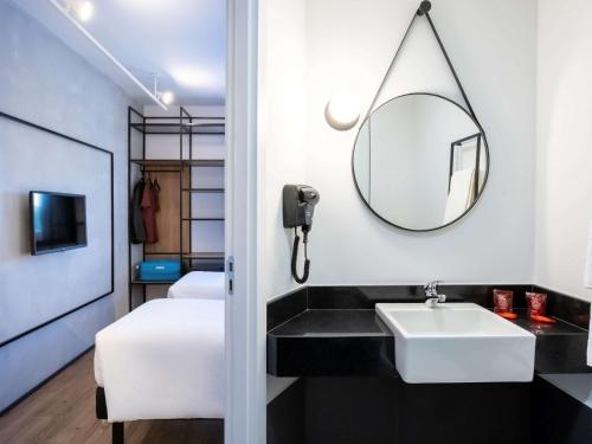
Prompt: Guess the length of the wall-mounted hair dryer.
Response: approx. 0.36 m

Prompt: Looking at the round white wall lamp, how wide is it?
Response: approx. 0.14 m

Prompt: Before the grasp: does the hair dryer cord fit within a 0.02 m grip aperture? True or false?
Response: false

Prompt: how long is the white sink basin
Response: approx. 0.49 m

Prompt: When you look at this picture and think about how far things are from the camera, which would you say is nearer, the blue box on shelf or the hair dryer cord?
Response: the hair dryer cord

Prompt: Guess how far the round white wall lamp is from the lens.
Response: approx. 1.68 m

